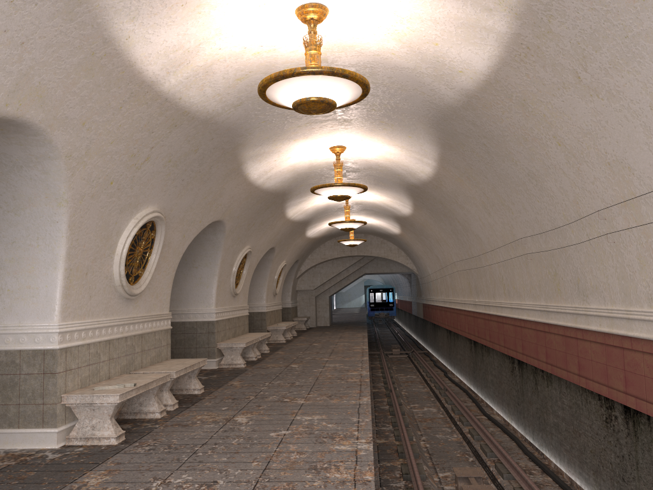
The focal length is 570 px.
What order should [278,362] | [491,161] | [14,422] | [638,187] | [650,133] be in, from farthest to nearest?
[278,362], [491,161], [14,422], [638,187], [650,133]

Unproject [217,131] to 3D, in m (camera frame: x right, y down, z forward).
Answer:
(-1.40, -1.46, 7.29)

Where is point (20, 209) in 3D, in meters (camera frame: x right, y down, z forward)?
(-3.00, -0.35, 5.53)

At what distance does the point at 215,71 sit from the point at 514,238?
5.11 metres

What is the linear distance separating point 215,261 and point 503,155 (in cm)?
657

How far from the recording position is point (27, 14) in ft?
12.2

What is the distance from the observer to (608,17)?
12.1ft

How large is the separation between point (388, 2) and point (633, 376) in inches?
161

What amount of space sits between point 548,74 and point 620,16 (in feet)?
3.82

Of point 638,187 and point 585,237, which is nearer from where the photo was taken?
point 638,187

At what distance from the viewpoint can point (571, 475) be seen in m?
7.29

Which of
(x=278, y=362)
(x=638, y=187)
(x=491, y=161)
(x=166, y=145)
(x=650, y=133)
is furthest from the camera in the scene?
(x=278, y=362)

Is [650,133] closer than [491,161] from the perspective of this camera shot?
Yes

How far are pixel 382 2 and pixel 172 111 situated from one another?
2.53m

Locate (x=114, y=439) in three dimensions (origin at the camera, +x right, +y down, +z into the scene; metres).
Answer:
(-2.13, 1.96, 5.68)

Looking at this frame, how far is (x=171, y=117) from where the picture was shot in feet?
20.3

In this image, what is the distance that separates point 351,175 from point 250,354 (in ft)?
15.2

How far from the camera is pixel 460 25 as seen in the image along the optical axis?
16.1 feet

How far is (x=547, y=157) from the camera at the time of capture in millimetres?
5957

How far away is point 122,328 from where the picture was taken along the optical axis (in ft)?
23.7

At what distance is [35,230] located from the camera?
223 inches

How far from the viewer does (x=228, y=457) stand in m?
5.10

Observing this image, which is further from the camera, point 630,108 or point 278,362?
point 278,362
